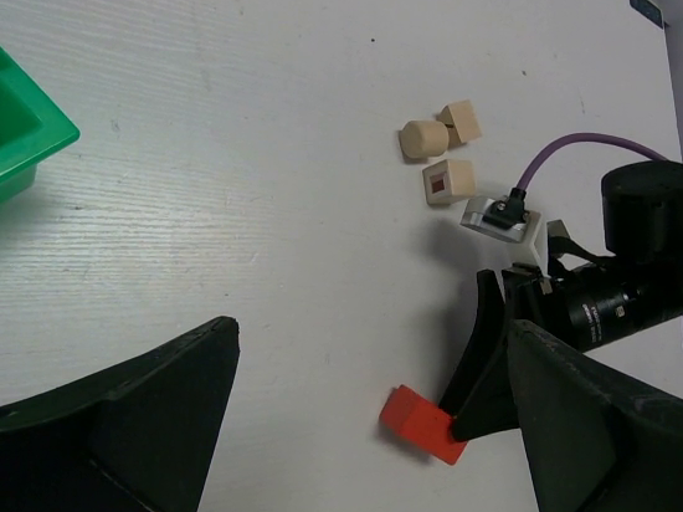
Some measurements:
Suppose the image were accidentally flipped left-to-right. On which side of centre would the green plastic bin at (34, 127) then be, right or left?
right
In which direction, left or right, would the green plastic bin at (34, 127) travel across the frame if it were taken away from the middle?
left
